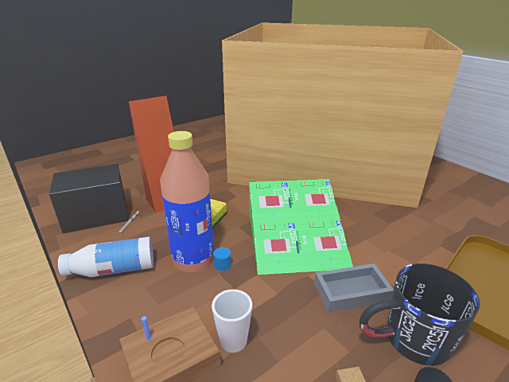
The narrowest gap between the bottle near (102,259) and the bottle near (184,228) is 2.8 centimeters.
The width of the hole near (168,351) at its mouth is 3.7 centimeters.
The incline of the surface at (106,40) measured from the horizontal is 90°.
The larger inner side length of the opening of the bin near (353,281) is 7.9 centimeters.
